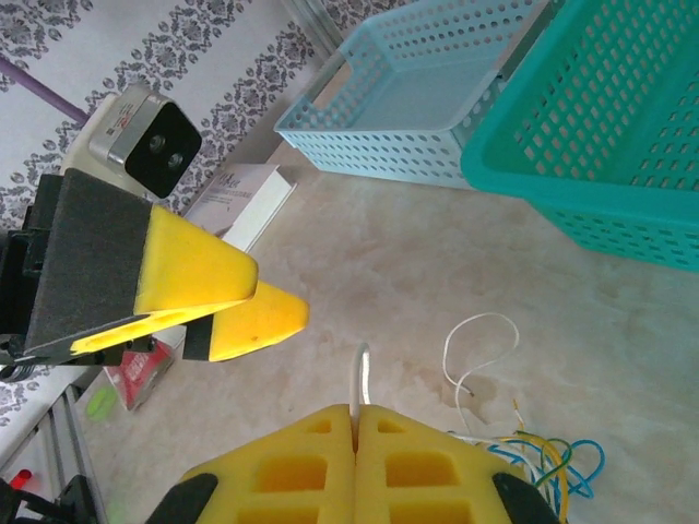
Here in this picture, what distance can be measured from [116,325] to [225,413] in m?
0.310

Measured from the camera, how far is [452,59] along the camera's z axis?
0.525m

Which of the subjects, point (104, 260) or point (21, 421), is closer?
point (104, 260)

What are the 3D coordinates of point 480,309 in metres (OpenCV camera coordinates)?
(0.095, 0.031, 0.312)

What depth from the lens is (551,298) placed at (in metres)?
0.285

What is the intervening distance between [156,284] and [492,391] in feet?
0.720

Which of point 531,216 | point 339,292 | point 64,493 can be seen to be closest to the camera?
point 531,216

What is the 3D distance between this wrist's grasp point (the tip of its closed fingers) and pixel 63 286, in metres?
0.096

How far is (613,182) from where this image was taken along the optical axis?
0.980ft

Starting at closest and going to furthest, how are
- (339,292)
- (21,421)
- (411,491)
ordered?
1. (411,491)
2. (339,292)
3. (21,421)

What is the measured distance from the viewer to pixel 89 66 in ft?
1.928

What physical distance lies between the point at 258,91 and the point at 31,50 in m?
0.320

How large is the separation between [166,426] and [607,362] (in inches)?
16.37

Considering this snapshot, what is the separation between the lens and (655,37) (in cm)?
30.8

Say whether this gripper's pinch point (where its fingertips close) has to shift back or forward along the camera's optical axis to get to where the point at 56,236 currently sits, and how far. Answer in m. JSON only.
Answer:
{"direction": "forward", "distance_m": 0.036}

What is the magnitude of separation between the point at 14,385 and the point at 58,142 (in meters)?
0.355

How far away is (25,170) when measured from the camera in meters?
0.570

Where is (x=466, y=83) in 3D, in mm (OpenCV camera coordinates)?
(133, -208, 486)

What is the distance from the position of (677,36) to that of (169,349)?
0.583m

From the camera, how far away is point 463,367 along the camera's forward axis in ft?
0.964

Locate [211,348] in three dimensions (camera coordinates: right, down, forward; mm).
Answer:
(-78, 47, 243)

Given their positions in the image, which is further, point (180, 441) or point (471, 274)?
point (180, 441)

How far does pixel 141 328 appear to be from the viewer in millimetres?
141

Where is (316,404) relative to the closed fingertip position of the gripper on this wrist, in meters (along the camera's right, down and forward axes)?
(-0.028, 0.077, 0.257)

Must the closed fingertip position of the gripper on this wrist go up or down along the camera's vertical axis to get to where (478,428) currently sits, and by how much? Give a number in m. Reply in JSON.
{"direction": "down", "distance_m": 0.065}

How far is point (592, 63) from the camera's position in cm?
28.4
